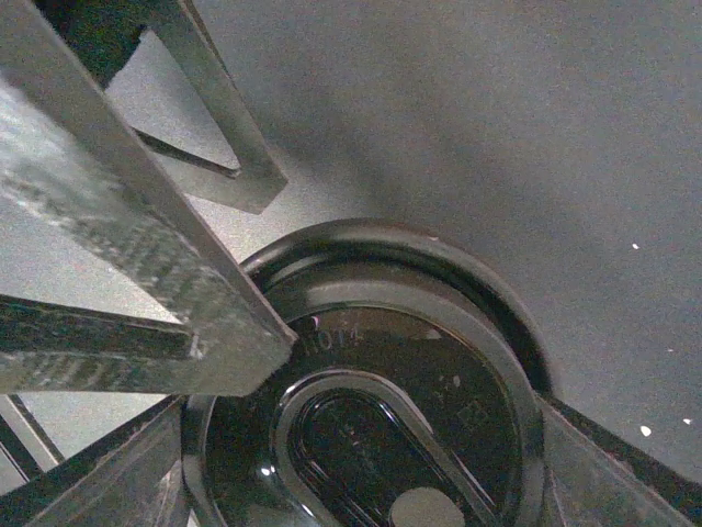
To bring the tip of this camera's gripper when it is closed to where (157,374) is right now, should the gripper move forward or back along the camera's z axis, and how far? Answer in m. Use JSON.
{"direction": "back", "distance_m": 0.027}

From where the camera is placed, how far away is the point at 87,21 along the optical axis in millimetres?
109

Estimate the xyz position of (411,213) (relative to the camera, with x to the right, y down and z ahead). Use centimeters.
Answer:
(2.8, -2.2, 18.2)

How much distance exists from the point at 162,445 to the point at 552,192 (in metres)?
0.167

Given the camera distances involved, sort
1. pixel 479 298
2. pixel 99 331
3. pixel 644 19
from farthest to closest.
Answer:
pixel 644 19 → pixel 479 298 → pixel 99 331

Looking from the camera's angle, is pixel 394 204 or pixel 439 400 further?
pixel 394 204

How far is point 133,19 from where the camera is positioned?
110 mm

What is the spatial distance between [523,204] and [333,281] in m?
0.128

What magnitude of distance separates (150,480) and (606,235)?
18.3cm

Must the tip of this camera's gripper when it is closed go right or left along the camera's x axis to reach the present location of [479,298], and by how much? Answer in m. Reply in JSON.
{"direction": "right", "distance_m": 0.026}

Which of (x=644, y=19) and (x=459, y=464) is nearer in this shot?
(x=459, y=464)

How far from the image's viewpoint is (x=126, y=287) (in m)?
0.192

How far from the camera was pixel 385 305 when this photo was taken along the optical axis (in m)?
0.079

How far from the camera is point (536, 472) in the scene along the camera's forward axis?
0.079m

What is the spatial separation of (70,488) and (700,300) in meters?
0.221

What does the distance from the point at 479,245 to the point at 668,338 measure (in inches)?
3.49

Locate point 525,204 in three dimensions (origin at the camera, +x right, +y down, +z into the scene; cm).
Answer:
(7.5, -2.5, 17.9)

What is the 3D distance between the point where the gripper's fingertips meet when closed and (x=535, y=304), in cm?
11.7

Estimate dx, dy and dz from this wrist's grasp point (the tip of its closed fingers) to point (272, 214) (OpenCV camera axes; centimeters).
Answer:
(-3.5, -5.5, 9.0)

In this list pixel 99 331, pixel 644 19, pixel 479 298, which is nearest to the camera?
pixel 99 331

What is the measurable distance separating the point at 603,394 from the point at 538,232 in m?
0.075

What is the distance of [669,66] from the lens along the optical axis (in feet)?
0.563

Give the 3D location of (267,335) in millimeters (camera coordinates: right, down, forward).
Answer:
(-13, 12, 70)

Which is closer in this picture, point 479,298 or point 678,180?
point 479,298

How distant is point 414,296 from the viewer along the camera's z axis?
3.09 inches

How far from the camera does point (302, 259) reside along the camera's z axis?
0.292 feet

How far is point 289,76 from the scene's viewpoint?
18.2 centimetres
